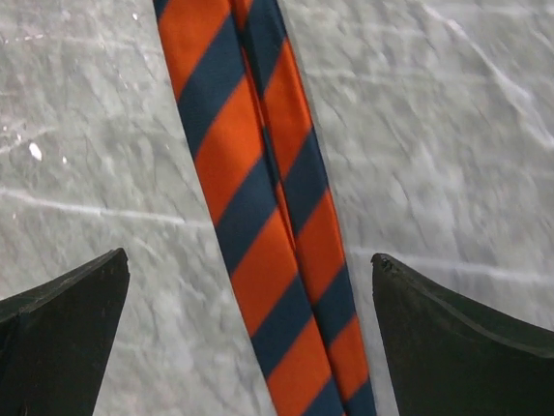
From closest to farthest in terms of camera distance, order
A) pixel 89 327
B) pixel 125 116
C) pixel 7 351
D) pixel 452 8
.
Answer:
pixel 7 351 → pixel 89 327 → pixel 452 8 → pixel 125 116

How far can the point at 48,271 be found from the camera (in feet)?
0.713

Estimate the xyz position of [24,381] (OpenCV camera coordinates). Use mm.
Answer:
(-53, 36, 85)

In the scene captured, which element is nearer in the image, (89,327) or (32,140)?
(89,327)

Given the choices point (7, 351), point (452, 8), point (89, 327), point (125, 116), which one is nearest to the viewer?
point (7, 351)

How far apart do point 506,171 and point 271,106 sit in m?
0.102

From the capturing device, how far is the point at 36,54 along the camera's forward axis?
18.7 centimetres

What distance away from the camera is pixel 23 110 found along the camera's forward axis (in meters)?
0.195

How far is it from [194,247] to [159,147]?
50mm

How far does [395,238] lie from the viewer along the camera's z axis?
0.191 metres

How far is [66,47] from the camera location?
0.607 ft

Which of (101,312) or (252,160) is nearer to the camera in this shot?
(101,312)

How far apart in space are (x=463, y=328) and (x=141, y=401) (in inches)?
8.14

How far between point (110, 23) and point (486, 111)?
0.163 metres

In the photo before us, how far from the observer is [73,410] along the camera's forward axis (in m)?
0.108

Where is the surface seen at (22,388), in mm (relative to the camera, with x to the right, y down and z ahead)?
(-53, 37, 84)

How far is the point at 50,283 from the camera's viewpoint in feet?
0.362

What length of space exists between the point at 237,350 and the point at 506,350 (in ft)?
0.546

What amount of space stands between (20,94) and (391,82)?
0.555ft

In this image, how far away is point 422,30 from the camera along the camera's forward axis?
6.57 inches

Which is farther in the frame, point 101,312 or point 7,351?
point 101,312

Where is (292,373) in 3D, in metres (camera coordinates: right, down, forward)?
(0.007, 0.082, 0.207)

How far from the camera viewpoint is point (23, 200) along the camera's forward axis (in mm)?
208
